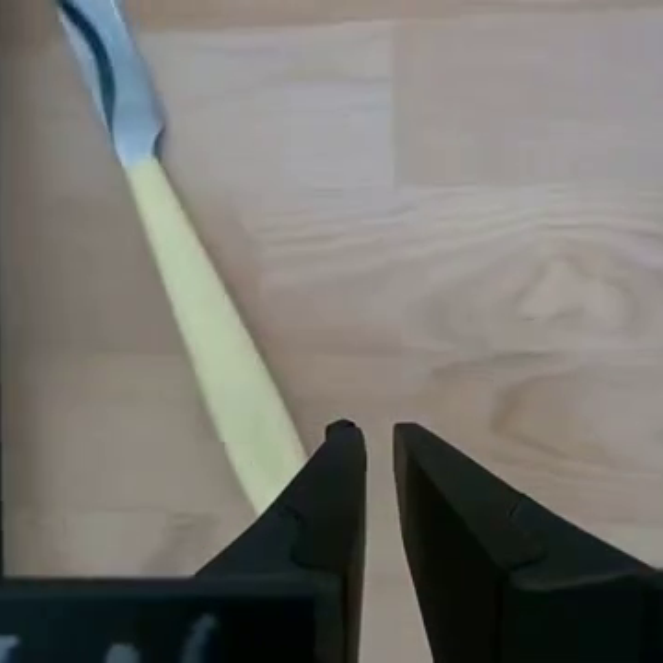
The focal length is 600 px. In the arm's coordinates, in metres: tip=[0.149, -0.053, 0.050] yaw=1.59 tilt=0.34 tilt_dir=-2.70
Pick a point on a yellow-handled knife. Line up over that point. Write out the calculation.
Yellow-handled knife: pixel (192, 315)
Where the gripper would land: (386, 392)
Error right in the picture ≈ -0.059 m
Error up in the picture ≈ 0.023 m
Picture right, in the arm's axes = (cos(yaw), sin(yaw)) = (cos(1.59), sin(1.59)) = (-0.019, 1.000)
Picture up, in the arm's axes = (-sin(yaw), cos(yaw)) = (-1.000, -0.019)
Move = error right × picture right + error up × picture up = -0.059 × (-0.019, 1.000) + 0.023 × (-1.000, -0.019) = (-0.022, -0.059) m
New position = tip + move = (0.149, -0.053) + (-0.022, -0.059) = (0.127, -0.112) m
Distance to move = √((-0.022)² + (-0.059)²) = 0.063 m
Lined up before the move (within 0.02 m)? 0.063 ≥ 0.02, so no
